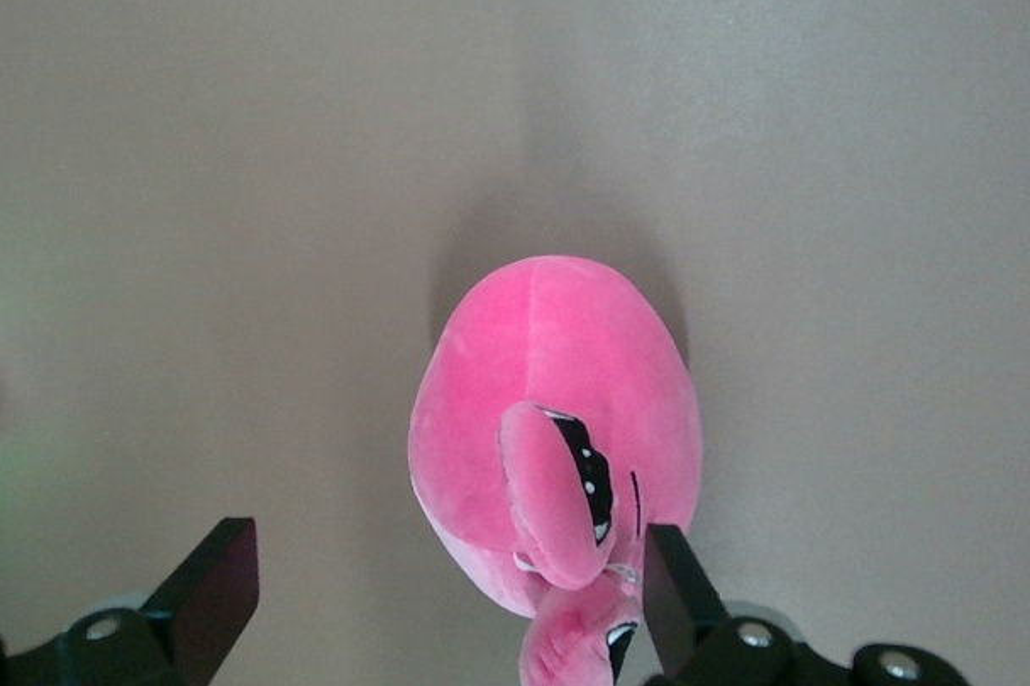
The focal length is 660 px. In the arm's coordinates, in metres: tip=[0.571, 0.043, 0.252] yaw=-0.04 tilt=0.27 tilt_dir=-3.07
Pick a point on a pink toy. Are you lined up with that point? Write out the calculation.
Pink toy: at (553, 436)
Where the gripper would land: (503, 488)
Offset right in the picture ≈ 0.013 m
Offset up in the picture ≈ 0.013 m
Picture right, in the arm's axes = (cos(yaw), sin(yaw)) = (cos(-0.04), sin(-0.04)) = (0.999, -0.040)
Picture up, in the arm's axes = (-sin(yaw), cos(yaw)) = (0.040, 0.999)
Move = offset right × picture right + offset up × picture up = 0.013 × (0.999, -0.040) + 0.013 × (0.040, 0.999) = (0.014, 0.012) m
Goal = tip + move = (0.571, 0.043) + (0.014, 0.012) = (0.585, 0.055) m
Length of the move = √(0.014² + 0.012²) = 0.018 m
Lined up (within 0.02 m)? 0.018 < 0.02, so yes
